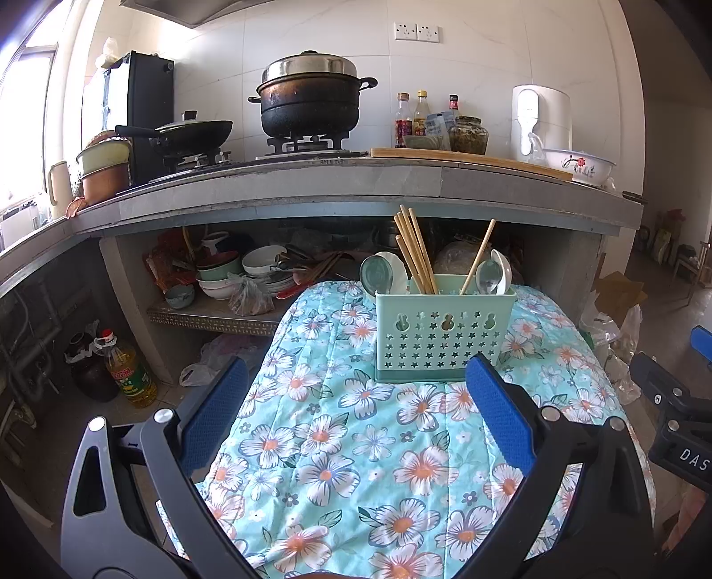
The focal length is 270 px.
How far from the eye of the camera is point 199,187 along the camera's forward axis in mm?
483

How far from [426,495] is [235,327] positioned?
69.7 centimetres

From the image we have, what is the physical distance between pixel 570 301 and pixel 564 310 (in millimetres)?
31

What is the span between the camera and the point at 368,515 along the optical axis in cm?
20.2

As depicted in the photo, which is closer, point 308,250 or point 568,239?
point 568,239

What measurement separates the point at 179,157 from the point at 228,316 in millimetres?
529

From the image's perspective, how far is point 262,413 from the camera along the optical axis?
12.63 inches

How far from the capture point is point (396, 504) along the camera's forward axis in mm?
212

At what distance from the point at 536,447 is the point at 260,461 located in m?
0.316

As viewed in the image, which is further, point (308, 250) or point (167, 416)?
point (308, 250)

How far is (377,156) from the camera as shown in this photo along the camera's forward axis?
45.1cm

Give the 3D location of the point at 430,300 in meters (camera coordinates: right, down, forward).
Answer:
(0.088, 0.021, 0.321)

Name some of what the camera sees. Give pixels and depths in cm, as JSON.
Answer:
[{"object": "floral-clothed table", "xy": [338, 445], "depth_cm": 28.1}, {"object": "mint green utensil holder", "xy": [443, 333], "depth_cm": 34.0}, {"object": "concrete counter", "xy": [356, 187], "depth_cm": 46.9}, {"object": "black pot", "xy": [309, 104], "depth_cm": 54.2}, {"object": "oil bottle", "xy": [129, 369], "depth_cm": 72.2}]

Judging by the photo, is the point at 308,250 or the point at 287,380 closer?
the point at 287,380

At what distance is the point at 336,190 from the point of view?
1.555 feet

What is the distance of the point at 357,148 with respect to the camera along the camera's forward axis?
941 mm

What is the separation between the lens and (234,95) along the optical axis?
855mm

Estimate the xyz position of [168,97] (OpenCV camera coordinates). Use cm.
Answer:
(-85.9, -84.5, 79.6)
